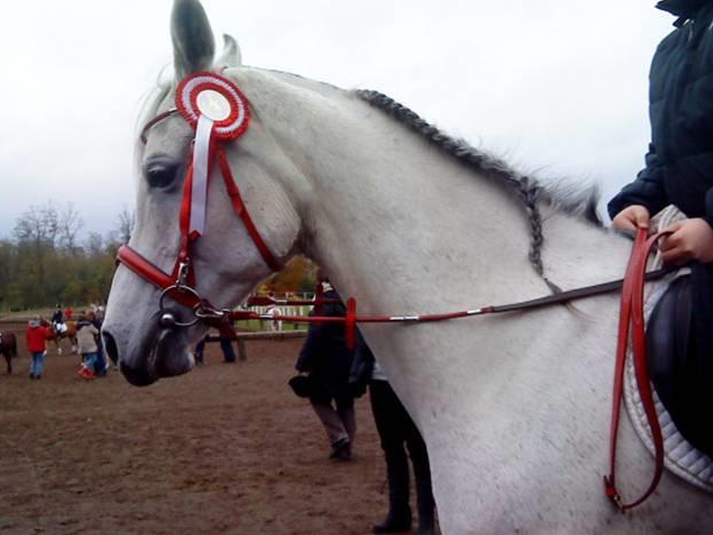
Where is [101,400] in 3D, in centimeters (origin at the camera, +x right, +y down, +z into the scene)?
(-601, 313, 1494)

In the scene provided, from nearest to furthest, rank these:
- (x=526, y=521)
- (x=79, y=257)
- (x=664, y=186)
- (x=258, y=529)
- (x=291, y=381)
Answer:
(x=526, y=521) → (x=664, y=186) → (x=258, y=529) → (x=291, y=381) → (x=79, y=257)

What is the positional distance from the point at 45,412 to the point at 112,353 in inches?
507

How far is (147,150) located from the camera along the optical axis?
2.47 metres

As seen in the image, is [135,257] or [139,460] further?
[139,460]

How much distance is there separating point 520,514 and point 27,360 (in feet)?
91.5

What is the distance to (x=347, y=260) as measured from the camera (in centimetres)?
237

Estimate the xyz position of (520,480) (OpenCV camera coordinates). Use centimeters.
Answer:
(49, 63, 189)

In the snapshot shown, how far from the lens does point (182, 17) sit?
2411mm

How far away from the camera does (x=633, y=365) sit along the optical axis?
191 cm

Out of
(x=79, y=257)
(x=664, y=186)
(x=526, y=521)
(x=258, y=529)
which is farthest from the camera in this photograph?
(x=79, y=257)

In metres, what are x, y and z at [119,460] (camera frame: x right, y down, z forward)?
(-3.50, 2.84, 9.38)

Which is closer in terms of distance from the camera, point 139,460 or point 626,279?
point 626,279

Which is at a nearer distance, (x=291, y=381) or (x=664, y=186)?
(x=664, y=186)

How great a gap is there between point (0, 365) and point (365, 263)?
87.5 feet

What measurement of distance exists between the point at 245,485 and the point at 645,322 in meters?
6.86

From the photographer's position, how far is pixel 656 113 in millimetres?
2088

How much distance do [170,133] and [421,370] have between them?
1.31 m

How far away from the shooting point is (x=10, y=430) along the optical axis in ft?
38.6

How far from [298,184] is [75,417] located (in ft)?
40.3

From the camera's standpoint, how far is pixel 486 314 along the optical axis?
216 cm

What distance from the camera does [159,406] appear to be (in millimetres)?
13779

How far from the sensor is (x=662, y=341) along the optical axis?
188 centimetres
